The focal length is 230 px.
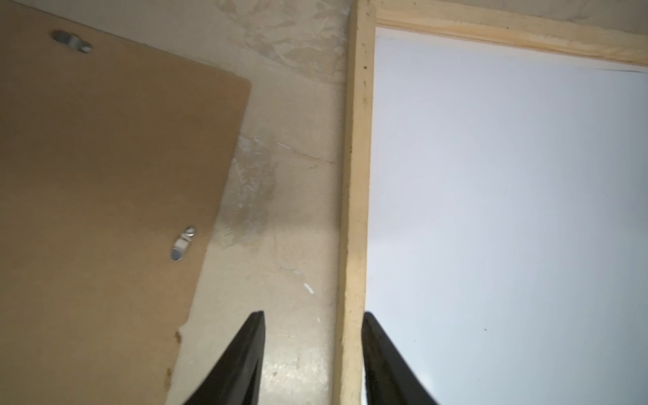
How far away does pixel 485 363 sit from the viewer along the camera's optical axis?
7.05 inches

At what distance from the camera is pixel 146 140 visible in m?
0.157

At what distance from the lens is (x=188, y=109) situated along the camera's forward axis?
0.529ft

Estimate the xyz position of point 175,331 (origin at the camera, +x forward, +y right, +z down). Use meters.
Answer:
(0.155, -0.093, 0.087)

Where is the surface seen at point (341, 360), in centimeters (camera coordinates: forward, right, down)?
(16.4, 2.1, 11.2)

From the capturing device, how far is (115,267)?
0.152 m

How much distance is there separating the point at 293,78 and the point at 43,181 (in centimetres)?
18.1

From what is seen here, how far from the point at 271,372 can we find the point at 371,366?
0.115 metres

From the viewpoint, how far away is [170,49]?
0.163 m

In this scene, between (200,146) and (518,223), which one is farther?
(518,223)

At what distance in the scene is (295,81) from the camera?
173 mm

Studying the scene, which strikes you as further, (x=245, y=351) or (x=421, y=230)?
(x=421, y=230)

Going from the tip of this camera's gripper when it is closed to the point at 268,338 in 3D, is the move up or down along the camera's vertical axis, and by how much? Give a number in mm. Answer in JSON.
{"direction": "down", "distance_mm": 44}

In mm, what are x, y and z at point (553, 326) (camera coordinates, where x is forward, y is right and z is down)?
(187, 200, 102)

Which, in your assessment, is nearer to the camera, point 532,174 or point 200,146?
point 200,146

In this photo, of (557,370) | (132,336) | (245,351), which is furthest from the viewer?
(557,370)

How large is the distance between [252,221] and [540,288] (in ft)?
0.788

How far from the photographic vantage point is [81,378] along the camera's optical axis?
0.147 metres

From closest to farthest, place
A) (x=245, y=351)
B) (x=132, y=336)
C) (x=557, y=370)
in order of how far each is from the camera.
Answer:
(x=245, y=351) → (x=132, y=336) → (x=557, y=370)

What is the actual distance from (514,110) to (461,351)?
0.191m

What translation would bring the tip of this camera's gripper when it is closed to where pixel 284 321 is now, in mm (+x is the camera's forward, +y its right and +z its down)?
(69, -19, 34)

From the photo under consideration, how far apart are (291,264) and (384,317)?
8.1cm

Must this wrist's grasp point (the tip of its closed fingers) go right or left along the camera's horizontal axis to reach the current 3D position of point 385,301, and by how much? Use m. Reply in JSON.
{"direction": "right", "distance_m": 0.057}

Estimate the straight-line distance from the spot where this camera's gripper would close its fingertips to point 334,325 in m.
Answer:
0.085

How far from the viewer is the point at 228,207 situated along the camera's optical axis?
163 mm

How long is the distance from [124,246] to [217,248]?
6.1cm

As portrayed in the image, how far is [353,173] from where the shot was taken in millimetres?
170
